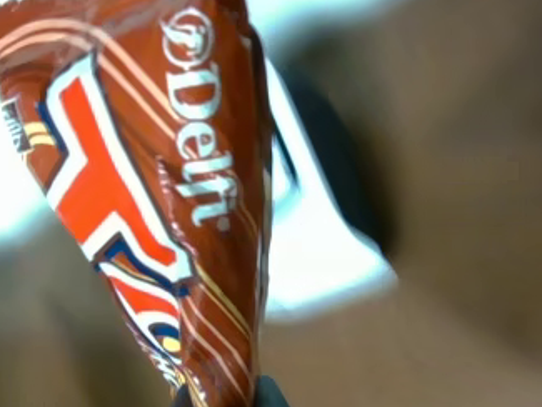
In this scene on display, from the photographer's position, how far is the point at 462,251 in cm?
27.7

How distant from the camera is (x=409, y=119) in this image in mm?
318

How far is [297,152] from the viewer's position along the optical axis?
0.26m

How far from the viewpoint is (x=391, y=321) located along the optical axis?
29.0cm

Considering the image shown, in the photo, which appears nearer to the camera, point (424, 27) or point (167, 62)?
point (167, 62)

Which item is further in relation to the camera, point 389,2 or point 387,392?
point 389,2

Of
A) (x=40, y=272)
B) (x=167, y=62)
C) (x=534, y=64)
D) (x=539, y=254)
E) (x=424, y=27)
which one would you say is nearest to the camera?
(x=167, y=62)

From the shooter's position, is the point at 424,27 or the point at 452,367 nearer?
the point at 452,367

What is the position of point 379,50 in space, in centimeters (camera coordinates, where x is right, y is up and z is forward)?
(6.5, 9.2, 34.2)

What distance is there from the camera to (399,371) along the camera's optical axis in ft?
0.92

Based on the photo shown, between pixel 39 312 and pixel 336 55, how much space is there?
392 millimetres

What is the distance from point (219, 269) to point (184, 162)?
0.051ft

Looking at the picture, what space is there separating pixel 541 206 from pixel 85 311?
1.245 feet

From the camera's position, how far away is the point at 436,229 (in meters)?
0.29

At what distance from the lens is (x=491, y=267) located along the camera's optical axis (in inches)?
10.49

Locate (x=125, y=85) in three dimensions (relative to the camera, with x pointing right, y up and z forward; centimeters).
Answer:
(-2.0, 1.6, 7.5)

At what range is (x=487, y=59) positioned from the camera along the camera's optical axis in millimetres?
297

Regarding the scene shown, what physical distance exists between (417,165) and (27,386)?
1.437ft

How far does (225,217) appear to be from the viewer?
0.07 meters

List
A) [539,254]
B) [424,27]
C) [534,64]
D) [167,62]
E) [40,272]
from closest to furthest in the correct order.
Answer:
[167,62]
[539,254]
[534,64]
[424,27]
[40,272]

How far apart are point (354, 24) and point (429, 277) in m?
0.17

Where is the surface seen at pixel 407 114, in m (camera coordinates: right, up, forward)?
(0.076, 0.050, 0.319)
